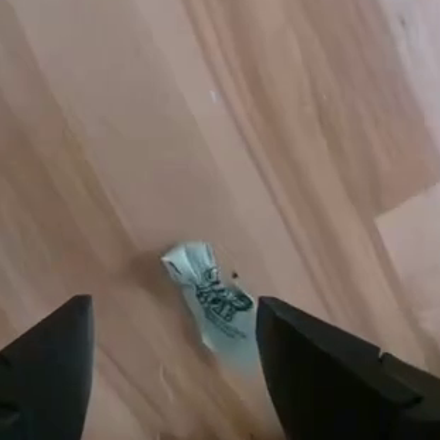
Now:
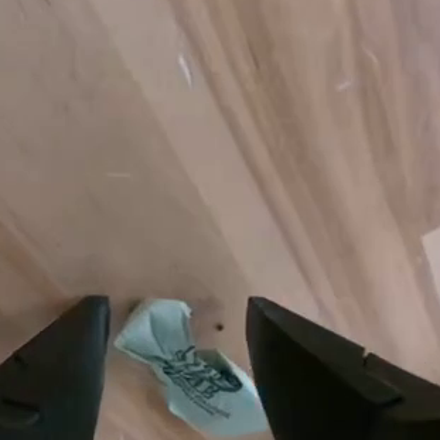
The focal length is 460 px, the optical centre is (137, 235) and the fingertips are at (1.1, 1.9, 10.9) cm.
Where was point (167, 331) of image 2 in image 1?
[198, 260]
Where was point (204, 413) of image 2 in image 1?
[227, 339]
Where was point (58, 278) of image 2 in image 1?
[132, 229]
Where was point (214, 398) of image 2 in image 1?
[233, 320]
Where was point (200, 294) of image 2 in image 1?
[221, 245]
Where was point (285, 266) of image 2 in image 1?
[280, 233]
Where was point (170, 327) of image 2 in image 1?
[200, 258]
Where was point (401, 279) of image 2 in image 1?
[365, 252]
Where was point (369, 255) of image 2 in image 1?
[341, 232]
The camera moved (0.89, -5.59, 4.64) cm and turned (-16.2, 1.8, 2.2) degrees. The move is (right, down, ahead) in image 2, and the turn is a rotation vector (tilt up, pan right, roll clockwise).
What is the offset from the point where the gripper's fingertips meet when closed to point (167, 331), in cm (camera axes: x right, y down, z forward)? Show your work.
Match in image 1: (198, 260)
Lens distortion: small
With the camera's turn undone = (198, 260) rotated by (16.2, -1.8, -2.2) degrees = (183, 126)
Parallax in y = 126 - 331 = -205 px
Pixels from centre = 126 - 235 = -109 px
Depth = (focal length * move down - pixels from centre * move ahead) / parallax = (460 * (-5.59) - (-109) * 4.64) / (-205) = (-2571.4 - (-505.76)) / (-205) = -2065.64 / (-205) = 10.1 cm
Right of the camera = (x - centre x) * depth / focal length = (167 - 137) * 10.1 / 460 = 0.7 cm
Down from the camera = (y - centre y) * depth / focal length = (331 - 235) * 10.1 / 460 = 2.1 cm
Offset = (right, down, depth) - fingertips = (0.7, 2.1, 10.1) - (1.1, 1.9, 10.9) = (-0.4, 0.2, -0.8) cm
Between the fingers? yes
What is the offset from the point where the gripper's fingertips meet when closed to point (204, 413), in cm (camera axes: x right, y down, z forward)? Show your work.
Match in image 1: (227, 339)
Lens distortion: small
With the camera's turn undone = (227, 339) rotated by (16.2, -1.8, -2.2) degrees = (212, 204)
Parallax in y = 204 - 413 = -209 px
Pixels from centre = 204 - 235 = -31 px
Depth = (focal length * move down - pixels from centre * move ahead) / parallax = (460 * (-5.59) - (-31) * 4.64) / (-209) = (-2571.4 - (-143.84)) / (-209) = -2427.56 / (-209) = 11.6 cm
Right of the camera = (x - centre x) * depth / focal length = (204 - 137) * 11.6 / 460 = 1.7 cm
Down from the camera = (y - centre y) * depth / focal length = (413 - 235) * 11.6 / 460 = 4.5 cm
Offset = (right, down, depth) - fingertips = (1.7, 4.5, 11.6) - (1.1, 1.9, 10.9) = (0.6, 2.6, 0.7) cm
Between the fingers? no
